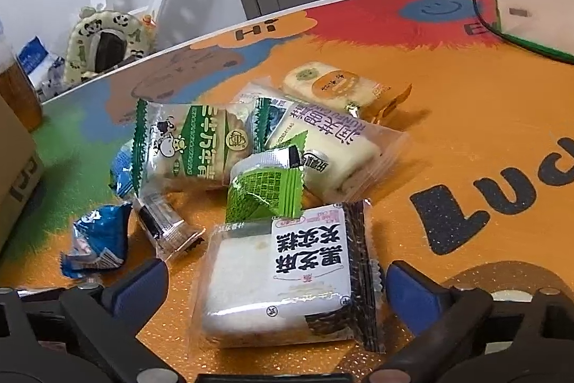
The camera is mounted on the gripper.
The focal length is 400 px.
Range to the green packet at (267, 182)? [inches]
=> Roughly 6.6 in from the viewpoint.
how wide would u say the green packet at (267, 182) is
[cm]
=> I'd say 3.4 cm.
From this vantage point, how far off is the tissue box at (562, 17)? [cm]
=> Somewhere near 22.3 cm.
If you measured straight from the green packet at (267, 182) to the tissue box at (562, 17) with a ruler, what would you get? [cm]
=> Close to 25.5 cm.
